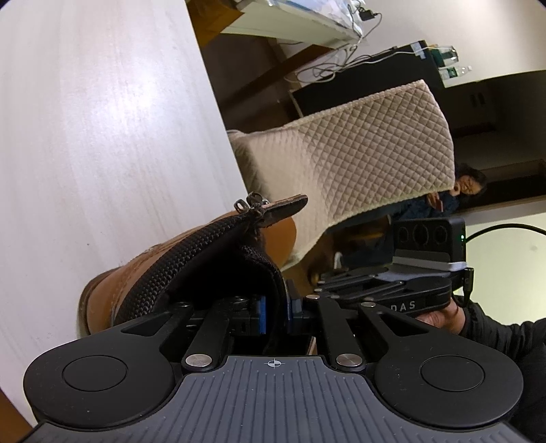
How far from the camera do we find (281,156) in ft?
2.598

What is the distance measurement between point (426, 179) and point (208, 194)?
32.19 inches

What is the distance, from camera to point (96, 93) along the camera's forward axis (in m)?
0.184

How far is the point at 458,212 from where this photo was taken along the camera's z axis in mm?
1563

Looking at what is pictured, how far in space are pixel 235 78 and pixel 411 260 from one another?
139.0 cm

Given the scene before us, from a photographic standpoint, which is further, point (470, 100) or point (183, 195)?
point (470, 100)

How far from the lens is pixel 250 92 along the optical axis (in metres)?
1.343

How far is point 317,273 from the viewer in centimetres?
156.2

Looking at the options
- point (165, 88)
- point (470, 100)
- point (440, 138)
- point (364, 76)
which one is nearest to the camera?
point (165, 88)

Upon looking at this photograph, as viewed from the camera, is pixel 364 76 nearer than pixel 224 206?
No

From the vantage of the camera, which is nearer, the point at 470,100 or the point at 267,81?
the point at 267,81

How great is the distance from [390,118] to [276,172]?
461 mm

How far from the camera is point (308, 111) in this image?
1.411 metres

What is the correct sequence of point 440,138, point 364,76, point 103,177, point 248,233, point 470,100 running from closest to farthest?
1. point 248,233
2. point 103,177
3. point 440,138
4. point 364,76
5. point 470,100

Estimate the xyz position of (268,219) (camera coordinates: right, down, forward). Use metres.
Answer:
(-0.003, -0.002, 0.118)

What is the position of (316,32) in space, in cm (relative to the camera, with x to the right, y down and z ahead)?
(13.2, -63.1, 65.1)

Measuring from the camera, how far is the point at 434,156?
763 mm

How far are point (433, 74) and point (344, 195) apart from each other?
2.867ft

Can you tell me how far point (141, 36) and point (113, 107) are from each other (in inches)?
4.47

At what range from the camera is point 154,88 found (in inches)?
9.30

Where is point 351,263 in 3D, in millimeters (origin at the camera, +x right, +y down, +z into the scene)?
(518, 264, 1676)

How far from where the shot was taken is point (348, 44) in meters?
0.937

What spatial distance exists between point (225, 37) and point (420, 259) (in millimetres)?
1593
